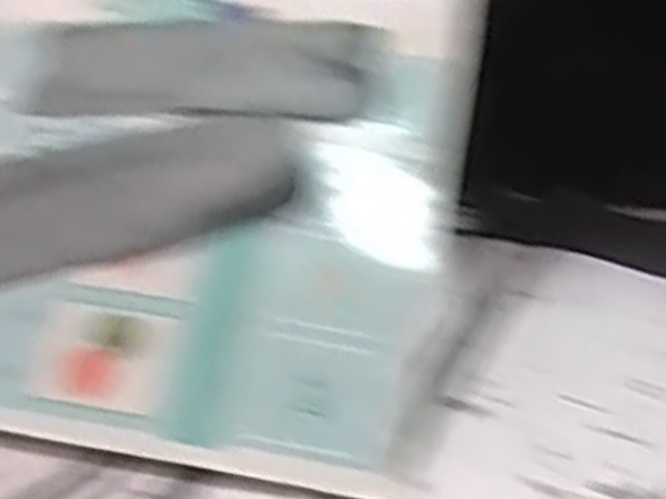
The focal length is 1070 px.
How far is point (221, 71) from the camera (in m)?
0.69
